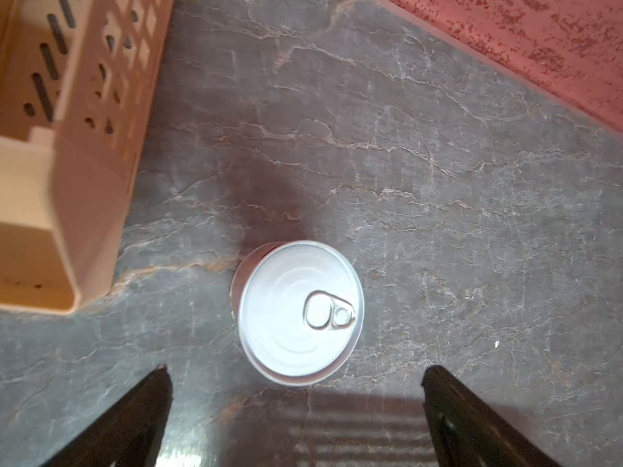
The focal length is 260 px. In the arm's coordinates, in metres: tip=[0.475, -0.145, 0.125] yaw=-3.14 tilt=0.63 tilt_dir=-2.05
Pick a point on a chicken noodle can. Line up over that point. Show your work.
Chicken noodle can: at (296, 290)
Where the gripper would land: (267, 338)
Error right in the picture: about 0.016 m
Error up in the picture: about 0.024 m
Picture right, in the arm's axes = (cos(yaw), sin(yaw)) = (cos(-3.14), sin(-3.14)) = (-1.000, -0.002)
Picture up, in the arm's axes = (-sin(yaw), cos(yaw)) = (0.002, -1.000)
Move = error right * picture right + error up * picture up = 0.016 * (-1.000, -0.002) + 0.024 * (0.002, -1.000) = (-0.016, -0.024) m
Target = tip + move = (0.475, -0.145) + (-0.016, -0.024) = (0.459, -0.169) m
Distance to move = sqrt((-0.016)^2 + (-0.024)^2) = 0.029 m
Lined up already (within 0.02 m)? 0.029 >= 0.02, so no
